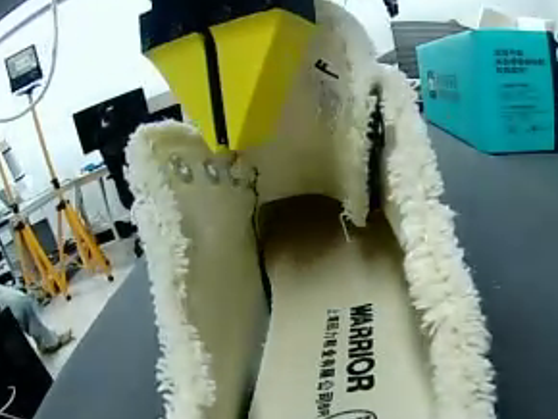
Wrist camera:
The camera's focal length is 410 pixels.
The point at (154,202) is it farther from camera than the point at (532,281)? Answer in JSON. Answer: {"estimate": false}
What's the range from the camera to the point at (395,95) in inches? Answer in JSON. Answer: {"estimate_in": 4.3}
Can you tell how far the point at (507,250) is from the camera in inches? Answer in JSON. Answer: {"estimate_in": 8.0}
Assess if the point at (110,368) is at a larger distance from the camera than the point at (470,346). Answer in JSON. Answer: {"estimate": true}
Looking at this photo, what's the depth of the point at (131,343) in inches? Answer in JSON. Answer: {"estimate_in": 8.3}
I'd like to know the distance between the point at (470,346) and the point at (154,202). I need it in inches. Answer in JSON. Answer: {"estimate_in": 3.2}
